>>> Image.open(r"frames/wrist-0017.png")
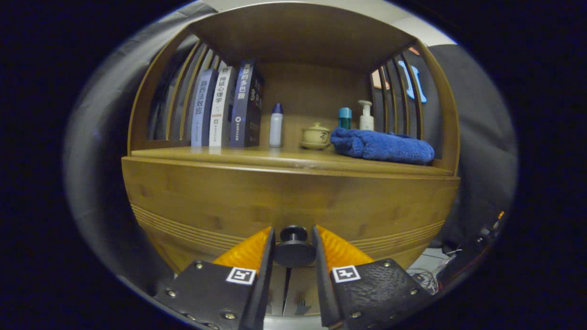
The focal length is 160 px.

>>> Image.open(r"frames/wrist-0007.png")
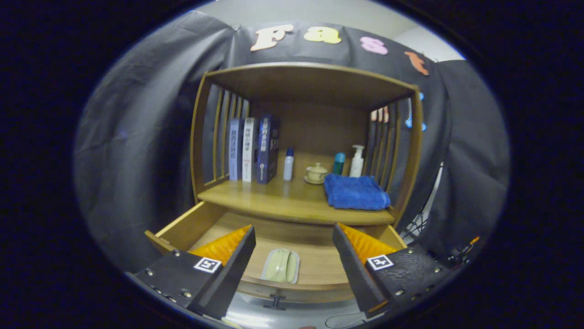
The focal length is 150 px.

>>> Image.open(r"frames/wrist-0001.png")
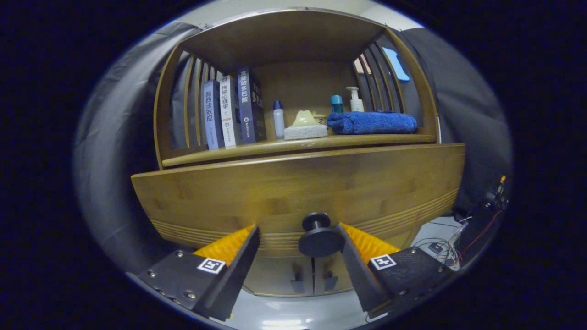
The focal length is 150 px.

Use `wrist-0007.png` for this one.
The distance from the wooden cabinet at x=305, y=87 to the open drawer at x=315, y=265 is 546 millimeters.
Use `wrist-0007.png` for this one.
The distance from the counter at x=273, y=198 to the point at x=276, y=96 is 423 millimeters.
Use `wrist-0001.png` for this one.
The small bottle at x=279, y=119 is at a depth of 424 millimeters.
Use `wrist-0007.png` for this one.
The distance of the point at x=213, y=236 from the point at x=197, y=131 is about 318 millimeters.
